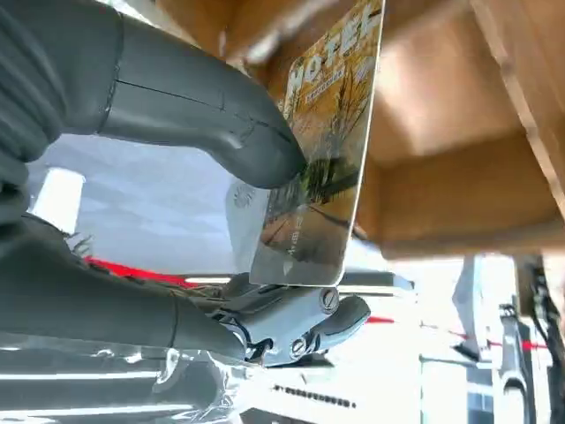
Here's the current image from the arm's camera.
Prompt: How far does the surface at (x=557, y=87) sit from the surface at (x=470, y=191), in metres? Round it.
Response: 0.06

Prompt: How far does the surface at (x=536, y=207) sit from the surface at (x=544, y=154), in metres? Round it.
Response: 0.04

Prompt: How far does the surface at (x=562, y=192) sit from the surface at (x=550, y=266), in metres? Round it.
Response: 0.77

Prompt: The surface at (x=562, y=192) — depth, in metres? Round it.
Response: 0.16

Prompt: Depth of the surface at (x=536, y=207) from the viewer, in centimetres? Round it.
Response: 18

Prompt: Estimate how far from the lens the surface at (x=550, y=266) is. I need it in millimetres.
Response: 772

